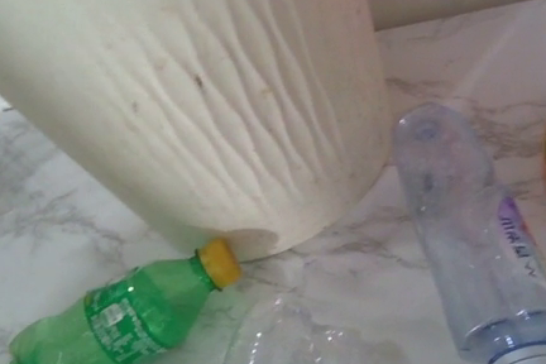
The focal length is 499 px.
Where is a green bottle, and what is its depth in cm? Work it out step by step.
Pixel: (113, 326)
Endpoints: (105, 285), (149, 362)
Apparent size = √((149 − 105)² + (362 − 285)²) = 89 px
Physical size ≈ 5.6 cm
Depth = focal length × physical size ÷ apparent size = 499 × 5.6 ÷ 89 = 31.4 cm
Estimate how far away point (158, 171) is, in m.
0.279
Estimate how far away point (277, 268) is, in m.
0.345
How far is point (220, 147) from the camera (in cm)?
26.8
